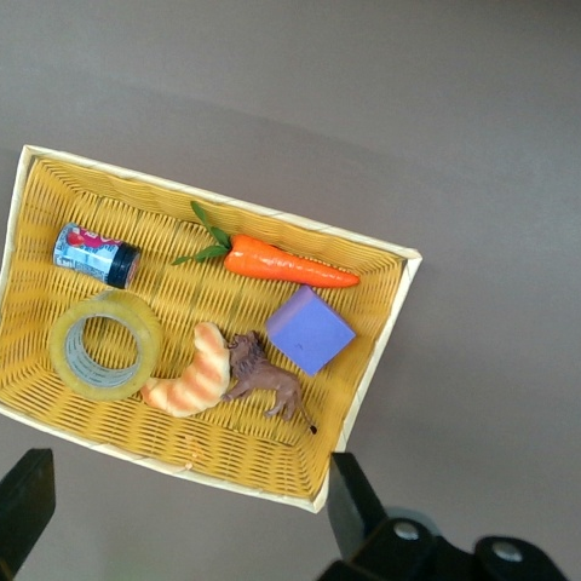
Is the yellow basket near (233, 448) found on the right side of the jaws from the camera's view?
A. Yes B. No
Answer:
A. Yes
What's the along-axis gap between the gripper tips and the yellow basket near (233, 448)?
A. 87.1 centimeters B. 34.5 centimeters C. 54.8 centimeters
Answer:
B. 34.5 centimeters
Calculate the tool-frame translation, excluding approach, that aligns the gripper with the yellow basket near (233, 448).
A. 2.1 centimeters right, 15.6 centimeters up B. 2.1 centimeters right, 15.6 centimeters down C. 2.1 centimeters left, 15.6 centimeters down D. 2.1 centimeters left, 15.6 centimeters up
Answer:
B. 2.1 centimeters right, 15.6 centimeters down
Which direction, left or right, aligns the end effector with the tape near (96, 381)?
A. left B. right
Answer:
A. left
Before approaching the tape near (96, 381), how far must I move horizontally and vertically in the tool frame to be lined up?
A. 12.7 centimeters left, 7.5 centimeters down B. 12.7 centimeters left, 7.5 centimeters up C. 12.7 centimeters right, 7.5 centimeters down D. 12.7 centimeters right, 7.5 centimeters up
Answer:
A. 12.7 centimeters left, 7.5 centimeters down
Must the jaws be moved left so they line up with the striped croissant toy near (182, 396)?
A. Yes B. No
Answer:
A. Yes
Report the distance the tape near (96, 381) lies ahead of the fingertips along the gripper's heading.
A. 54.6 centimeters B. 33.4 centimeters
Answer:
B. 33.4 centimeters
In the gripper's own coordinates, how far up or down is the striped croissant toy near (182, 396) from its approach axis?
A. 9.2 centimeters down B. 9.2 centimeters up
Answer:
A. 9.2 centimeters down
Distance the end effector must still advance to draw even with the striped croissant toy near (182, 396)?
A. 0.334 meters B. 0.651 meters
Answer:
A. 0.334 meters
